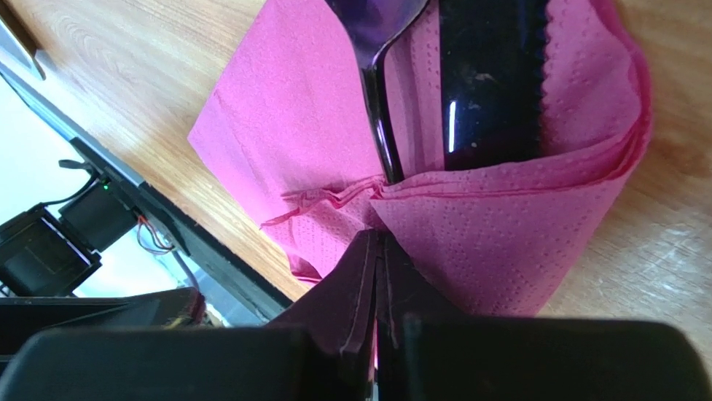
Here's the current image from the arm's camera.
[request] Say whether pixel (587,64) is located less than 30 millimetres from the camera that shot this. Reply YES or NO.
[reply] NO
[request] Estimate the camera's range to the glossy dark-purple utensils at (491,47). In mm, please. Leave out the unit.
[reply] 72
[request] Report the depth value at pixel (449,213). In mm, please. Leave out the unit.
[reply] 99
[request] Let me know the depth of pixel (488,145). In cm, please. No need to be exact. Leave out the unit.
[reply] 9
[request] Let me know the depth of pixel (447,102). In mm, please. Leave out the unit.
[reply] 86
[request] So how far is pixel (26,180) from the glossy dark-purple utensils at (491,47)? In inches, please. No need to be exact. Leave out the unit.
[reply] 36
